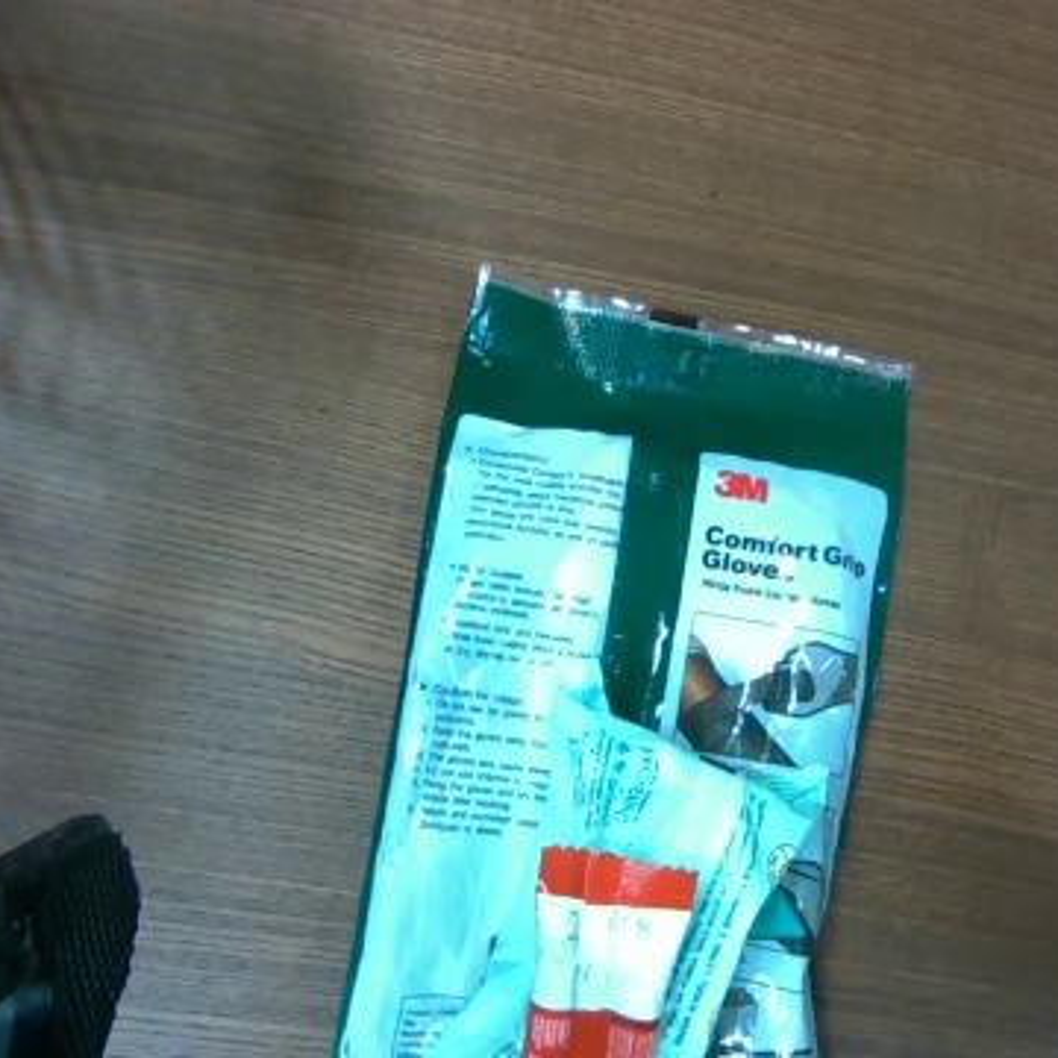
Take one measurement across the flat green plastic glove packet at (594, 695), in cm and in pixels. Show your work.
Actual size ≈ 12.6 cm
Opposite edges: (406, 663), (855, 741)
Apparent size = √((855 − 406)² + (741 − 663)²) = 456 px
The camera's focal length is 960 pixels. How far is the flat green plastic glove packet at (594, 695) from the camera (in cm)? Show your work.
Distance from the camera = focal length × actual size ÷ apparent size = 960 × 12.6 ÷ 456 = 26.5 cm
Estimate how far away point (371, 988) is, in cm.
24.5
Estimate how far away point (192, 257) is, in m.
0.282
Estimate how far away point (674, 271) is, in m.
0.301
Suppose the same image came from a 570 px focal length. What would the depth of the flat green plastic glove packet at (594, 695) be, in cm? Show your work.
Distance from the camera = focal length × actual size ÷ apparent size = 570 × 12.6 ÷ 456 = 15.8 cm
